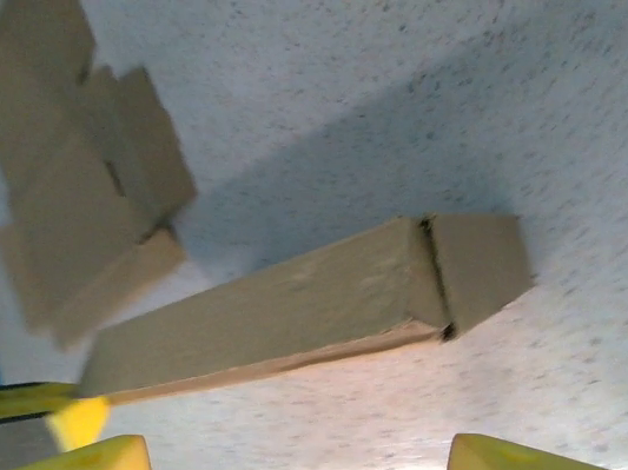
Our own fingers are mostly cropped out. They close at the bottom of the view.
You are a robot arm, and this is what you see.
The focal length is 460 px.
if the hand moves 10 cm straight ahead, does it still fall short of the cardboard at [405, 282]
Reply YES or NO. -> NO
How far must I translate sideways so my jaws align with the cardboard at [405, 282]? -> right 3.0 cm
